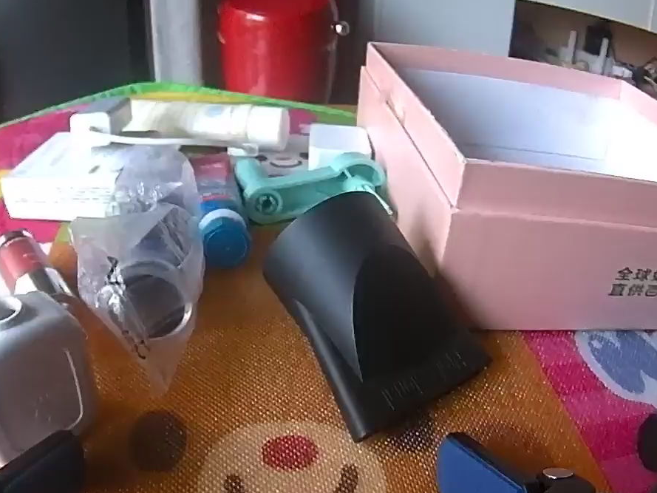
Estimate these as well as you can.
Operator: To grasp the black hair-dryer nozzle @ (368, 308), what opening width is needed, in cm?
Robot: 4.6 centimeters.
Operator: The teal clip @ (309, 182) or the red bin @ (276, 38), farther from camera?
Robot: The red bin.
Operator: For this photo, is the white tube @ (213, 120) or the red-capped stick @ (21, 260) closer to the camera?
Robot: The red-capped stick.
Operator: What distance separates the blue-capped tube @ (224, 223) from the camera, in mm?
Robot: 223 millimeters.
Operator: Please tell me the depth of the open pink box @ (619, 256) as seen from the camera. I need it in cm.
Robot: 18.2 centimeters.
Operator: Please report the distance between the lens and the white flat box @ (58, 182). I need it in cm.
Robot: 25.8 centimeters.
